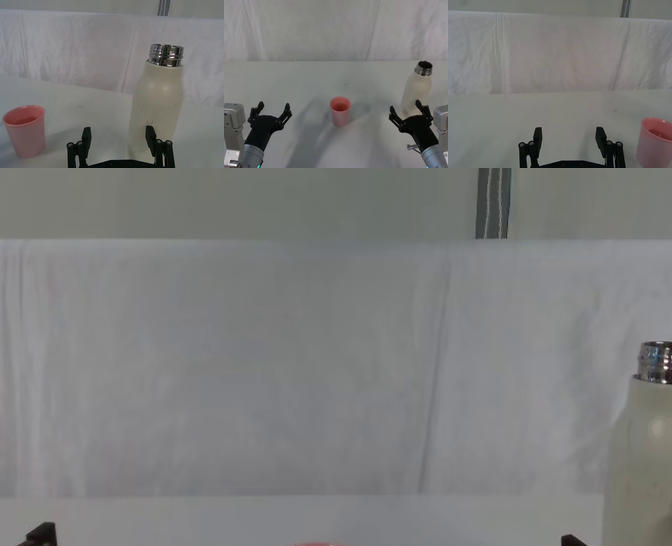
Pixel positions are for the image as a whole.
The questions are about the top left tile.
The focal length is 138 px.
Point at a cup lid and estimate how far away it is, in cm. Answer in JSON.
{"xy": [166, 55], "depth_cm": 15.3}
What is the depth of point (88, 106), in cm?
47.1
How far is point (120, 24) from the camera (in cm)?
54.8
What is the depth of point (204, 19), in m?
0.493
